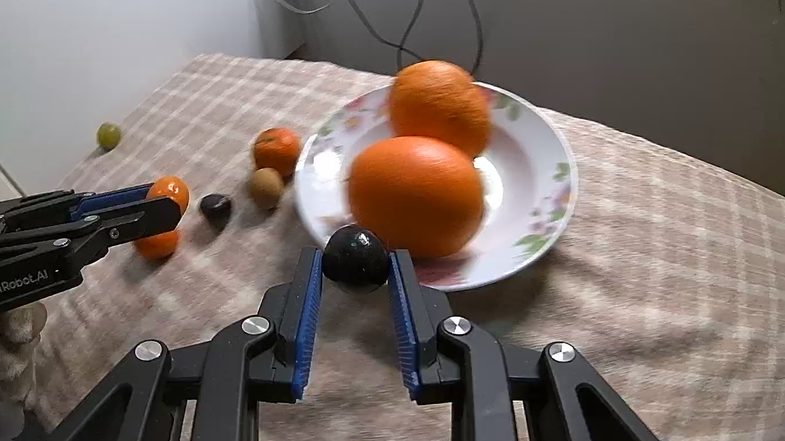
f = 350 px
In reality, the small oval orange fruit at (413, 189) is 3 in wide.
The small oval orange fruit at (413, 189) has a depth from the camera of 6 in.
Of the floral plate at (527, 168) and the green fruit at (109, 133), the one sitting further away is the green fruit.
